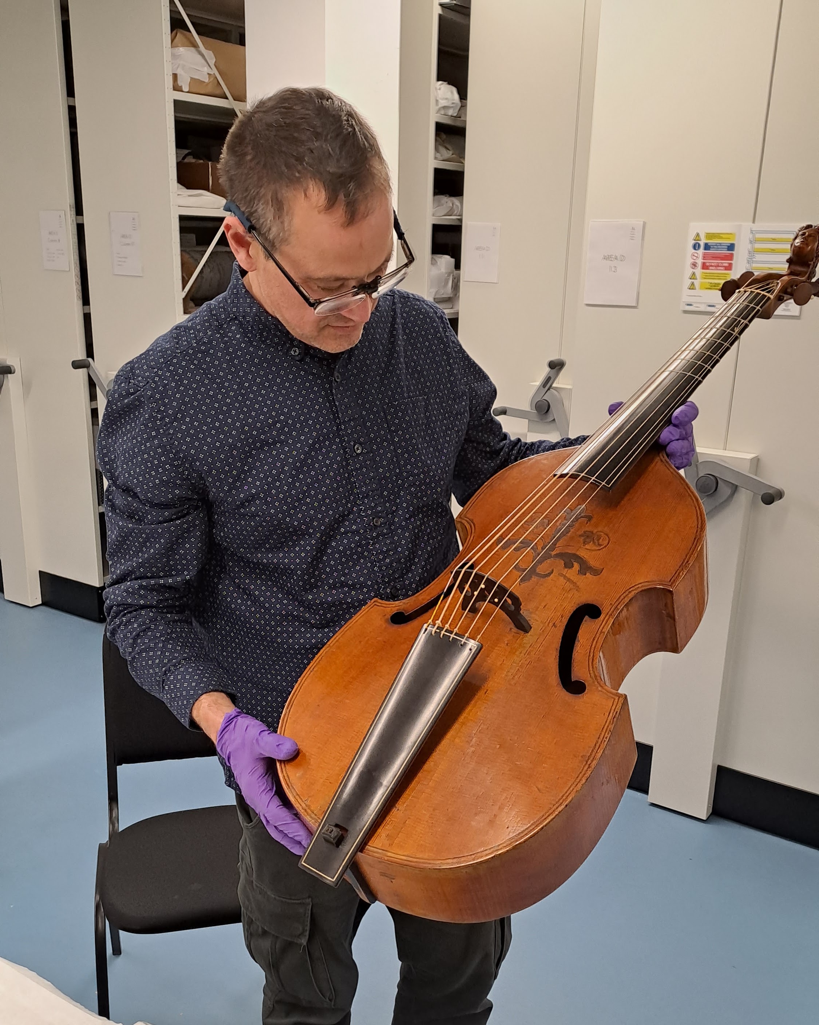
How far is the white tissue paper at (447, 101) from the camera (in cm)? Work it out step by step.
Endpoints: (445, 82), (445, 115)
Real span ≈ 12.5 cm
Span in the image = 115 - 82 = 33 px
Focal length ≈ 890 px
Depth = focal length * real span / span in the image = 890 * 12.5 / 33 = 337.1 cm
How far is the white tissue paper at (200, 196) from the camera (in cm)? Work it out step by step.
Endpoints: (176, 194), (223, 206)
Real span ≈ 16.2 cm
Span in the image = sqrt((223 - 176)^2 + (206 - 194)^2) = 49 px
Depth = focal length * real span / span in the image = 890 * 16.2 / 49 = 294.2 cm
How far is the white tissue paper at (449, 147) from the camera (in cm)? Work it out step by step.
Endpoints: (449, 133), (450, 162)
Real span ≈ 11.1 cm
Span in the image = sqrt((450 - 449)^2 + (162 - 133)^2) = 29 px
Depth = focal length * real span / span in the image = 890 * 11.1 / 29 = 340.7 cm
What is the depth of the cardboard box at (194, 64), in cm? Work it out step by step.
Endpoints: (171, 66), (245, 66)
Real span ≈ 25.2 cm
Span in the image = 245 - 171 = 74 px
Depth = focal length * real span / span in the image = 890 * 25.2 / 74 = 303.1 cm
